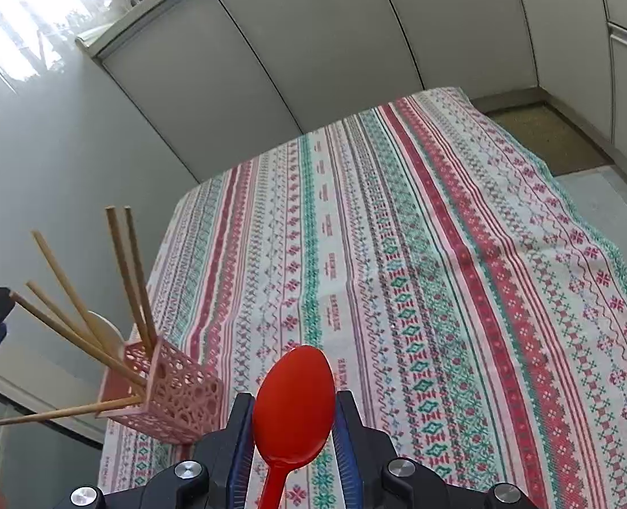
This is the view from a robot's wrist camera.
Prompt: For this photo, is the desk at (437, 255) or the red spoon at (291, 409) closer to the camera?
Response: Comparing how far the desk at (437, 255) and the red spoon at (291, 409) are from the camera, the nearer is the red spoon.

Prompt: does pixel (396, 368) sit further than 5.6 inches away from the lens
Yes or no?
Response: Yes.

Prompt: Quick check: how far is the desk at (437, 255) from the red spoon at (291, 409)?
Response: The distance from the desk at (437, 255) to the red spoon at (291, 409) is 10.5 inches.

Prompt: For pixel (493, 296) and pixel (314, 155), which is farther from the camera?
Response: Of the pair pixel (493, 296) and pixel (314, 155), the one farther out is pixel (314, 155).

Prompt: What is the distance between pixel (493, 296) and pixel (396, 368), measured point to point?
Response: In the real scene, pixel (493, 296) and pixel (396, 368) are separated by 4.3 inches, point to point.

